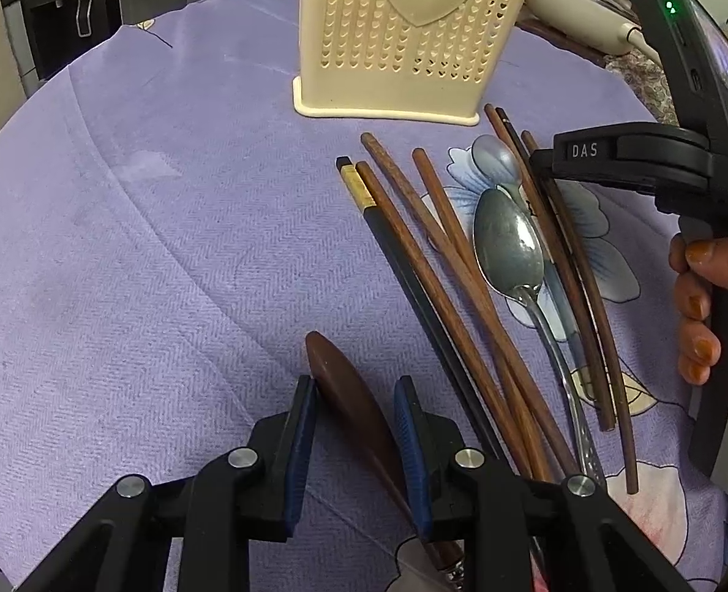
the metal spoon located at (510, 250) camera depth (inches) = 6
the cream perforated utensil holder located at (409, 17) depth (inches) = 7
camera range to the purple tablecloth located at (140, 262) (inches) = 6
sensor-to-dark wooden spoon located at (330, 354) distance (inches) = 5
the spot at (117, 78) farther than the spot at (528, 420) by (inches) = 4
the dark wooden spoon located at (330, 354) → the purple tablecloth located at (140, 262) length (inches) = 4
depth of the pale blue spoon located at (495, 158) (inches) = 8
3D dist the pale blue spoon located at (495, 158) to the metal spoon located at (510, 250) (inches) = 3
